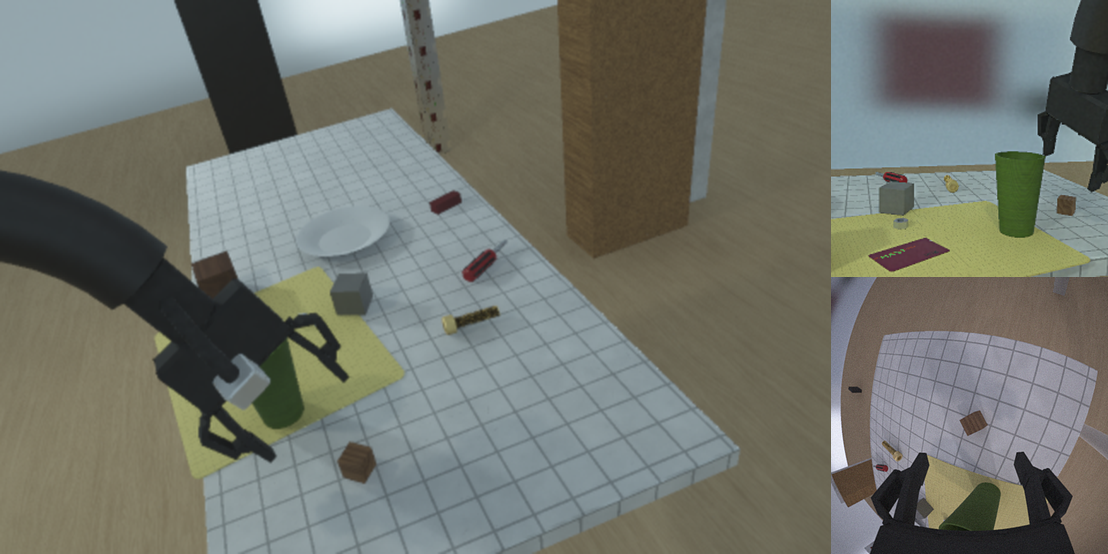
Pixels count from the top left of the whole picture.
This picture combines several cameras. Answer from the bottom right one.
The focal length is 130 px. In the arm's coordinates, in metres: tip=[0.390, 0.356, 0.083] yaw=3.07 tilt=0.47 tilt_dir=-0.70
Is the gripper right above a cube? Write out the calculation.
Cube: at (973, 422)
Going straight down, the gripper lands at: (990, 438)
Gap right in the picture ~ -0.019 m
Gap up in the picture ~ 0.029 m
Picture right, in the arm's axes = (cos(yaw), sin(yaw)) = (cos(3.07), sin(3.07)) = (-0.997, 0.072)
Picture up, in the arm's axes = (-sin(yaw), cos(yaw)) = (-0.072, -0.997)
Move = gap right * picture right + gap up * picture up = -0.019 * (-0.997, 0.072) + 0.029 * (-0.072, -0.997) = (0.017, -0.030) m
Goal = tip + move = (0.390, 0.356) + (0.017, -0.030) = (0.407, 0.326) m
Distance to move = sqrt(0.017**2 + (-0.030)**2) = 0.034 m
Lined up (within 0.02 m)? 0.034 >= 0.02, so no
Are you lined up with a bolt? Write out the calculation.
Bolt: at (894, 453)
Going straight down, the gripper lands at: (990, 438)
Gap right in the picture ~ -0.231 m
Gap up in the picture ~ -0.064 m
Picture right, in the arm's axes = (cos(yaw), sin(yaw)) = (cos(3.07), sin(3.07)) = (-0.997, 0.072)
Picture up, in the arm's axes = (-sin(yaw), cos(yaw)) = (-0.072, -0.997)
Move = gap right * picture right + gap up * picture up = -0.231 * (-0.997, 0.072) + (-0.064) * (-0.072, -0.997) = (0.235, 0.047) m
Goal = tip + move = (0.390, 0.356) + (0.235, 0.047) = (0.625, 0.403) m
Distance to move = sqrt(0.235**2 + 0.047**2) = 0.240 m
Lined up (within 0.02 m)? 0.240 >= 0.02, so no
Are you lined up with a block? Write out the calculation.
Block: at (923, 509)
Going straight down, the gripper lands at: (990, 438)
Gap right in the picture ~ -0.156 m
Gap up in the picture ~ -0.207 m
Picture right, in the arm's axes = (cos(yaw), sin(yaw)) = (cos(3.07), sin(3.07)) = (-0.997, 0.072)
Picture up, in the arm's axes = (-sin(yaw), cos(yaw)) = (-0.072, -0.997)
Move = gap right * picture right + gap up * picture up = -0.156 * (-0.997, 0.072) + (-0.207) * (-0.072, -0.997) = (0.170, 0.195) m
Goal = tip + move = (0.390, 0.356) + (0.170, 0.195) = (0.560, 0.551) m
Distance to move = sqrt(0.170**2 + 0.195**2) = 0.259 m
Lined up (within 0.02 m)? 0.259 >= 0.02, so no
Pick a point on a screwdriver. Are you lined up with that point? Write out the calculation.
Screwdriver: at (881, 467)
Going straight down, the gripper lands at: (990, 438)
Gap right in the picture ~ -0.326 m
Gap up in the picture ~ -0.137 m
Picture right, in the arm's axes = (cos(yaw), sin(yaw)) = (cos(3.07), sin(3.07)) = (-0.997, 0.072)
Picture up, in the arm's axes = (-sin(yaw), cos(yaw)) = (-0.072, -0.997)
Move = gap right * picture right + gap up * picture up = -0.326 * (-0.997, 0.072) + (-0.137) * (-0.072, -0.997) = (0.335, 0.113) m
Goal = tip + move = (0.390, 0.356) + (0.335, 0.113) = (0.725, 0.469) m
Distance to move = sqrt(0.335**2 + 0.113**2) = 0.354 m
Lined up (within 0.02 m)? 0.354 >= 0.02, so no
